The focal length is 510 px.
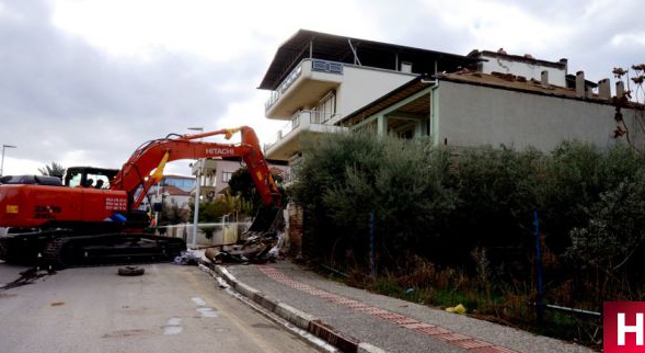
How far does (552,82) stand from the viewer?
1309 inches

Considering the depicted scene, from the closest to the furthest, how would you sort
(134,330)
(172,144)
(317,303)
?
1. (134,330)
2. (317,303)
3. (172,144)

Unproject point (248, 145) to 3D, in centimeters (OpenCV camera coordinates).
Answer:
(-268, -112, 1826)

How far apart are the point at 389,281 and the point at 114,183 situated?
416 inches

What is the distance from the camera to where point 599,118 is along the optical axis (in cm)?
1917

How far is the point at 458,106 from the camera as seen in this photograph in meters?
17.2

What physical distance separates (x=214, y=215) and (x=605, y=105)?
2644 centimetres

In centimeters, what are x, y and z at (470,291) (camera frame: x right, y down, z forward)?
(266, 206, 917)

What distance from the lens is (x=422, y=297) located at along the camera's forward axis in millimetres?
9018

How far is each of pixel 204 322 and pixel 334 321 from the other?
73.1 inches

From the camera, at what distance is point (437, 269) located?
11.1 meters

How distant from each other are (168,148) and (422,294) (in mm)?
10781

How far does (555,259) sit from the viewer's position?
809 cm

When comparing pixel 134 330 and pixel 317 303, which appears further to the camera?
pixel 317 303

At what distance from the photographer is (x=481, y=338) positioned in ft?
19.8

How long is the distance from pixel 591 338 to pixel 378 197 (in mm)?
6089

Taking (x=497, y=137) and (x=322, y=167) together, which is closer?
(x=322, y=167)

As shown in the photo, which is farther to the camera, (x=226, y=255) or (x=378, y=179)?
(x=226, y=255)

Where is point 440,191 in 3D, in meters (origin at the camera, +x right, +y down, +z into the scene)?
(2.68, 0.33, 11.53)

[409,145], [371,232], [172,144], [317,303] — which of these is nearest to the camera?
[317,303]

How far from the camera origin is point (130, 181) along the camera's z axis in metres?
16.5

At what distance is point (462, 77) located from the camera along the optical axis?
18.0m

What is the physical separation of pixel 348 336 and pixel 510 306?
271cm
